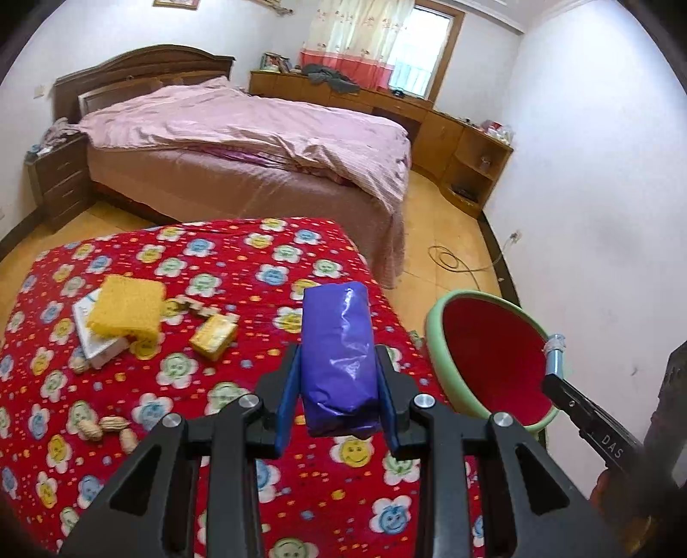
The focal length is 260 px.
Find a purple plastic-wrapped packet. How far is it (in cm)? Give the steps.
Position in the image: (337, 341)
Edges: (301, 363), (375, 359)
Size in the image = √((375 - 301)² + (363 - 359)²) = 74 px
Real size ≈ 3.1 cm
Depth = focal length · real size / size in the image = 260 · 3.1 / 74 = 10.9 cm
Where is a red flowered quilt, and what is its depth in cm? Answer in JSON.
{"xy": [335, 496], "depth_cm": 15.8}
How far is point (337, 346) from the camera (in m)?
0.11
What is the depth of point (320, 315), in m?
0.12
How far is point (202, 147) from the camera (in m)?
0.85
